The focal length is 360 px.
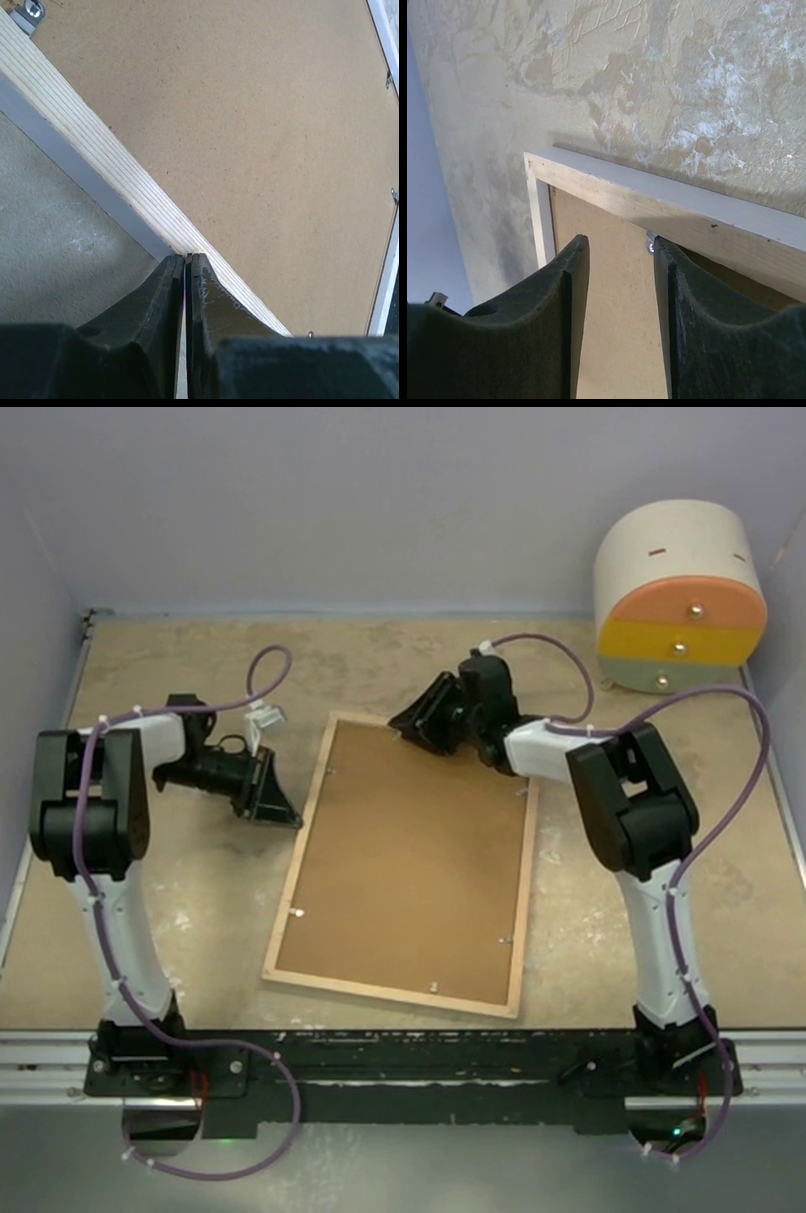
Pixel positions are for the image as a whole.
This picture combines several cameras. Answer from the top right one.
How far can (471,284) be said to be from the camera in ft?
1.991

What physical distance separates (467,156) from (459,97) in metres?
0.067

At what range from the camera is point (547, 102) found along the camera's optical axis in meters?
0.229

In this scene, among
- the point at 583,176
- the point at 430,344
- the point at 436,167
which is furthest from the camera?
the point at 436,167

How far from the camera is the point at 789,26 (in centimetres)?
9.8

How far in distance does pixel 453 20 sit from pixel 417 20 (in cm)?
17.3

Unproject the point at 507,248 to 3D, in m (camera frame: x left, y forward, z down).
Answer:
(0.102, 0.379, 0.050)

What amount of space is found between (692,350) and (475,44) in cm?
32.2

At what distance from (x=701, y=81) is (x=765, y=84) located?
26 millimetres

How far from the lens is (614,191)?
0.154 meters

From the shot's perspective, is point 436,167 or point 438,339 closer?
point 438,339

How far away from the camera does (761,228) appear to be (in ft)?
0.337

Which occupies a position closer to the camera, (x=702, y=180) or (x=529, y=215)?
(x=702, y=180)

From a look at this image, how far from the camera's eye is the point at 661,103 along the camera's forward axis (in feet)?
0.480

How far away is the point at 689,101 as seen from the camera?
0.440 ft

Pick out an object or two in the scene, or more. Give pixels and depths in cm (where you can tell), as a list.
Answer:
- small metal clip [652, 243]
- hardboard [615, 332]: 20.2 cm

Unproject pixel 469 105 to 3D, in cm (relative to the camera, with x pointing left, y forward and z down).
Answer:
(13.8, 37.4, -9.5)

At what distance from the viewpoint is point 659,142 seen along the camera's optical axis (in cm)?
15.3
